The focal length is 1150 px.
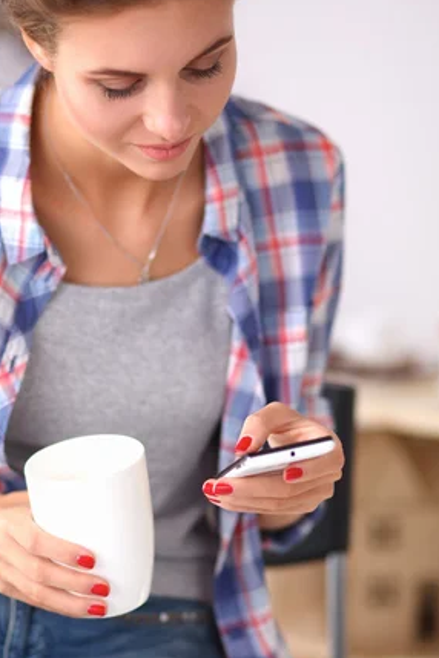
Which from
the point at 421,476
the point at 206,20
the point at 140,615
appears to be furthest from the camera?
the point at 421,476

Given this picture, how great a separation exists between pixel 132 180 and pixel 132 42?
29 centimetres

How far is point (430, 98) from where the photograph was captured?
7.73 feet

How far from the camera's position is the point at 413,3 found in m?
2.34

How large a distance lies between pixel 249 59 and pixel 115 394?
1.51m

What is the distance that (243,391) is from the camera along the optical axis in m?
1.18

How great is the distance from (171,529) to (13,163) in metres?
0.41

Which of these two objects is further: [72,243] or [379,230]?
[379,230]

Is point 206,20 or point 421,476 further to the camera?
point 421,476

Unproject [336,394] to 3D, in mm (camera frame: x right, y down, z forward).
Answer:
(147, 82, 1437)

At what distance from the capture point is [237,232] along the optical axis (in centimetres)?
121

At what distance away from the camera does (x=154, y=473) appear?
3.87 feet

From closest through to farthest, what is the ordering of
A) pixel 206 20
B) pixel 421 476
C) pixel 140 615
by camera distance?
pixel 206 20 < pixel 140 615 < pixel 421 476

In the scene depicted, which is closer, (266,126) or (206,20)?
(206,20)

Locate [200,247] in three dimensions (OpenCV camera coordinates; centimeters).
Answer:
(-2, -8, 120)

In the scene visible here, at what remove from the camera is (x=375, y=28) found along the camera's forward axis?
2.38 m

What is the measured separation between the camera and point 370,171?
8.03 feet

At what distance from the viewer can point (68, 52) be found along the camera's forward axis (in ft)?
3.23

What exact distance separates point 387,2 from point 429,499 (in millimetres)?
1009

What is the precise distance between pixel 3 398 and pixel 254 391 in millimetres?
253

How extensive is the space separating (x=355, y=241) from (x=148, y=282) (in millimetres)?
1400

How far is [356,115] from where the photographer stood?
8.00 ft

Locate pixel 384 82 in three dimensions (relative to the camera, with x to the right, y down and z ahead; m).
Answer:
(0.34, -0.51, 2.40)
